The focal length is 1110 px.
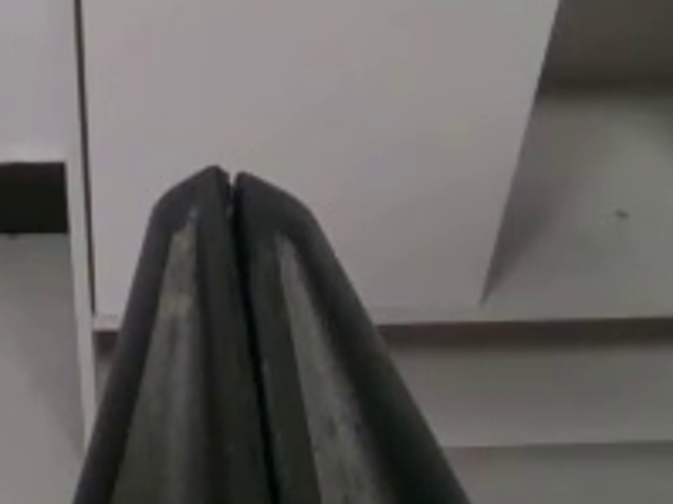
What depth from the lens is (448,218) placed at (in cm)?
69.5

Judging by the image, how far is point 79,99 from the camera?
23.16 inches

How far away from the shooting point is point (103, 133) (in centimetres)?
60.7

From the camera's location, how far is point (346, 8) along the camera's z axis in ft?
1.940

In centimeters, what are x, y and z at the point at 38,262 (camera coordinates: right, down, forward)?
(-24.4, 0.9, 88.3)

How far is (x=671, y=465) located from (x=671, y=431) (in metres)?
0.024

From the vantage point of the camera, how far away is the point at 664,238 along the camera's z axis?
0.811 m

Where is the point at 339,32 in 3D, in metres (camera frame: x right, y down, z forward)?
(-0.001, -0.116, 0.599)

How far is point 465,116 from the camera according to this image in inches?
25.56

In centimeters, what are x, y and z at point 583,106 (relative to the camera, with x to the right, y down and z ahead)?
(18.6, -11.3, 91.8)

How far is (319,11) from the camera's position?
23.15 inches

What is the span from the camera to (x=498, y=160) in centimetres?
67.0

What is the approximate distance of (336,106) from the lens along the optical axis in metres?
0.628

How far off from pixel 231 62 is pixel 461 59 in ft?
0.411
